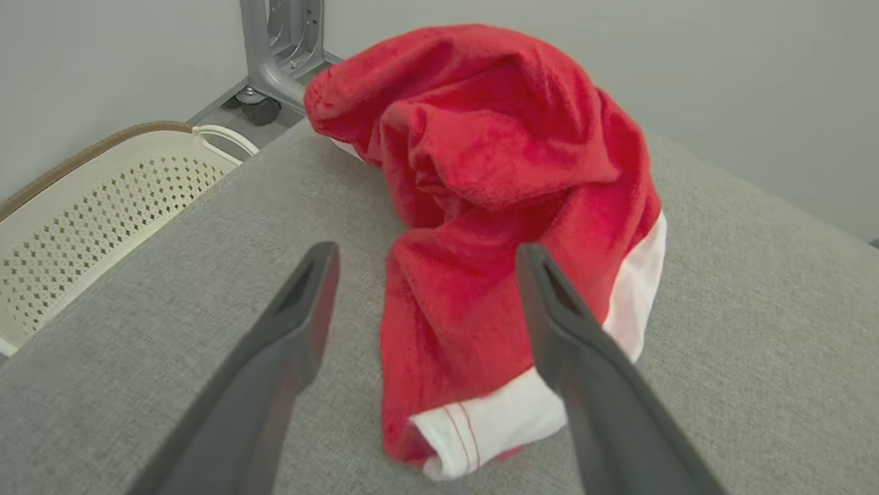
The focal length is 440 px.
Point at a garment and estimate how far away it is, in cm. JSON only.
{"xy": [487, 217], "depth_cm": 18.1}
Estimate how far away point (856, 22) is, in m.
0.463
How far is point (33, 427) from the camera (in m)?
0.164
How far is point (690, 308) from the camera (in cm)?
24.3
